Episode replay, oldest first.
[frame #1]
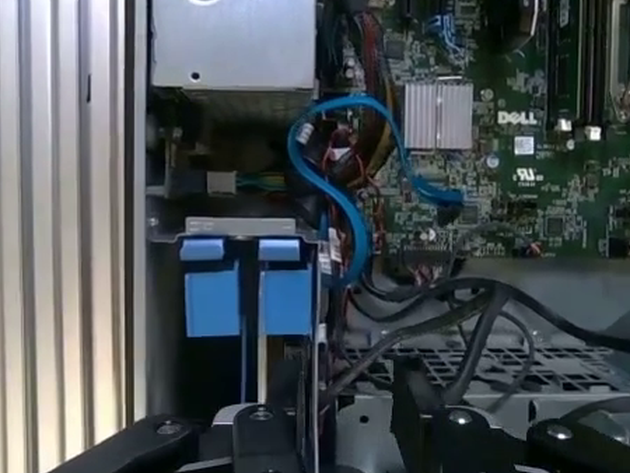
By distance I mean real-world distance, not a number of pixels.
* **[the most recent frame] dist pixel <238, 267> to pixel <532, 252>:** 22.4 cm
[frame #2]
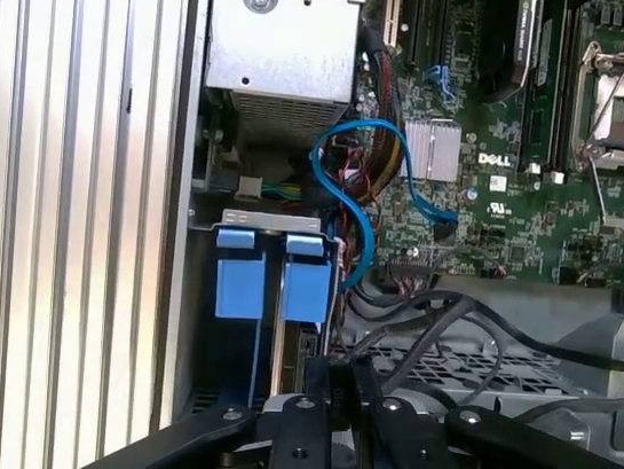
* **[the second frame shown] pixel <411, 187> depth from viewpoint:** 33.2 cm
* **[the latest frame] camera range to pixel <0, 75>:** 32.7 cm
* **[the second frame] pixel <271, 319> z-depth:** 22.7 cm
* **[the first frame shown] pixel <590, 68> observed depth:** 34.9 cm
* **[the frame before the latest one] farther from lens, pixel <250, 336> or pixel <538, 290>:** pixel <538, 290>
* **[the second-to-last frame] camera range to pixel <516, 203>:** 36.8 cm
